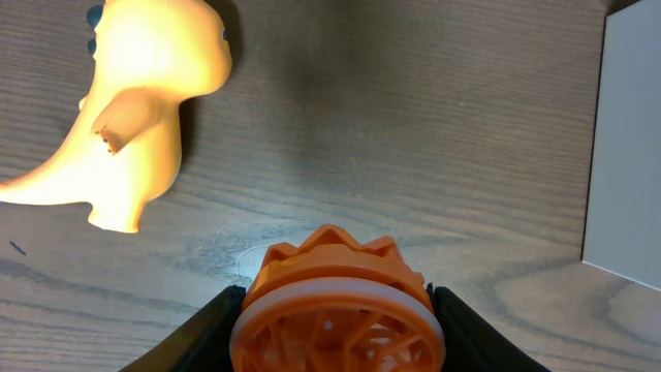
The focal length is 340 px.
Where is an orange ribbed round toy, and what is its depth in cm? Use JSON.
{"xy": [336, 316], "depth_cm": 7.2}
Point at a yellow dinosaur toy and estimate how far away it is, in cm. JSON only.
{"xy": [161, 52], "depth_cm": 17.1}
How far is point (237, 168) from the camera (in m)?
0.235
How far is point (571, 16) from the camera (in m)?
0.244
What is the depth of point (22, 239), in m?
0.228
